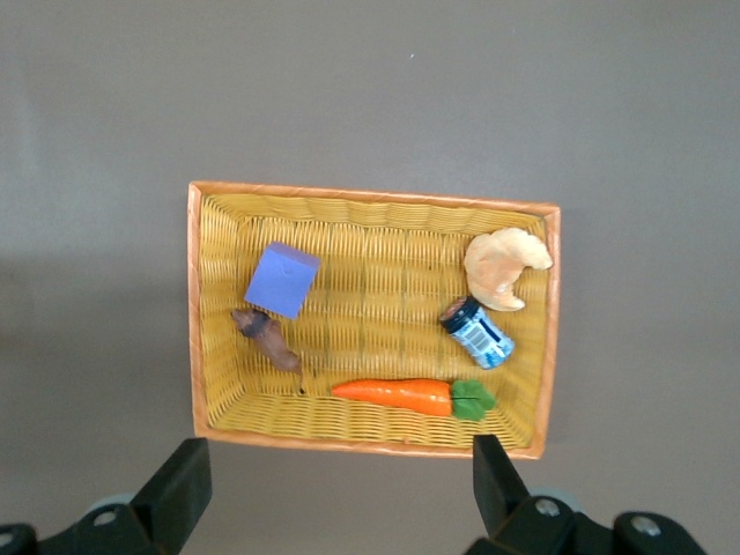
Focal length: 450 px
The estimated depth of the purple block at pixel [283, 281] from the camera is 18.8 inches.
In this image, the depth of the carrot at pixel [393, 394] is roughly 21.0 inches.
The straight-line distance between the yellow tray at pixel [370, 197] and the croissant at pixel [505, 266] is 6.4 inches.
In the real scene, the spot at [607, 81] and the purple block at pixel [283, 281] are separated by 17.2 inches, point to point.
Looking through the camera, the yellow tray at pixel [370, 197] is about 18.3 inches away.
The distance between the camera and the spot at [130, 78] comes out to 20.4 inches.
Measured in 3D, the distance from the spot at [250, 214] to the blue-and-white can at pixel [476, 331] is 11.5 inches.
